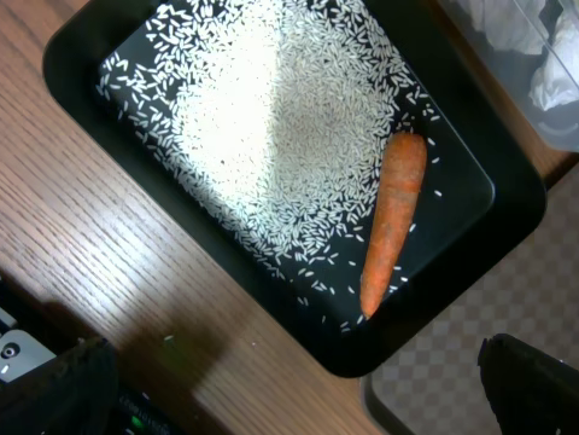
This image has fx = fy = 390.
[request] Which side of the frame should the arm head for if it wants to avoid the carrot: right or left?
[reply] left
[request] Which way should the camera pan to push the carrot out of the frame as quickly as possible: left or right?
[reply] left
